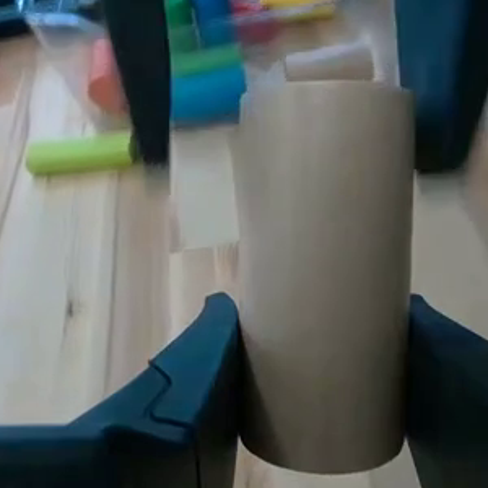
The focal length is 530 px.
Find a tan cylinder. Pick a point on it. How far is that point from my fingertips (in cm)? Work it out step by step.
Where the fingertips would meet: pixel (314, 325), depth: about 11.0 cm
Tan cylinder: pixel (322, 135), depth: about 8.4 cm
Ahead = object depth - fingertip depth = 8.4 - 11.0 = -2.6 cm
Right of the fingertips: about -0.1 cm
Down from the fingertips: about -3.4 cm
Distance = sqrt(ahead^2 + right^2 + down^2) = sqrt((-2.6)^2 + (-0.1)^2 + (-3.4)^2) = 4.3 cm
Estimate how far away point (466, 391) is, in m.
0.07
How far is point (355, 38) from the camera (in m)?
0.44
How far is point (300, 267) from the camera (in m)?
0.09
